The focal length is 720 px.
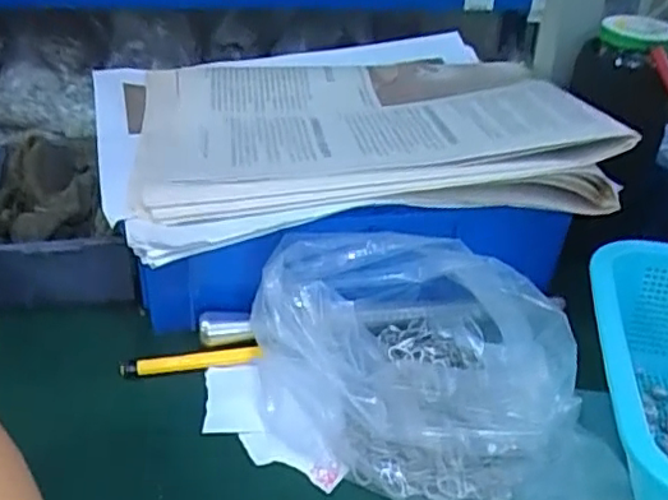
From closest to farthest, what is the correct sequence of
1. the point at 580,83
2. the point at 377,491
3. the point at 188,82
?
the point at 377,491, the point at 580,83, the point at 188,82

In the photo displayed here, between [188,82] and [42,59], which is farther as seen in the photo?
[42,59]

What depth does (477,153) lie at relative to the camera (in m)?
0.403

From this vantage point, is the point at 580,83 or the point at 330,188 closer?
the point at 330,188

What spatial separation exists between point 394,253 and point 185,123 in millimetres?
224

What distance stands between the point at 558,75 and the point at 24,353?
402mm

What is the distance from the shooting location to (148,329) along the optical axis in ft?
1.504

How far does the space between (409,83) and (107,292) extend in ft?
0.845

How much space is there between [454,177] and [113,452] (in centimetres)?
23.9

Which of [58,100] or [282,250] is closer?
[282,250]

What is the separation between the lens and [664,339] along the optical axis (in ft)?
1.418

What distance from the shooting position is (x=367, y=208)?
40.7 cm

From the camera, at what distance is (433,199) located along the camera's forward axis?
0.410 m

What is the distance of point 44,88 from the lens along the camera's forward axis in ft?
7.755

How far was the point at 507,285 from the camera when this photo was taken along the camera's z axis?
0.405 meters

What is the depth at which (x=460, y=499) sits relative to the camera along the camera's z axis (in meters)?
0.360

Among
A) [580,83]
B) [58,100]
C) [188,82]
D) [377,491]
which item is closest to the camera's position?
[377,491]

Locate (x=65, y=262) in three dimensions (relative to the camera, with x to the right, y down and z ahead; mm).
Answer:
(-165, 7, 444)

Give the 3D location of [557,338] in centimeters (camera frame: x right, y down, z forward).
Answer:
(11.4, 4.5, 37.1)

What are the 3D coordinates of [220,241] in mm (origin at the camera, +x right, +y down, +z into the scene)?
(-59, -4, 376)

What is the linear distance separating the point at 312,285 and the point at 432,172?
91mm

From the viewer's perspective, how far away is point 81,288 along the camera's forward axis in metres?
0.459

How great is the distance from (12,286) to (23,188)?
0.102 metres
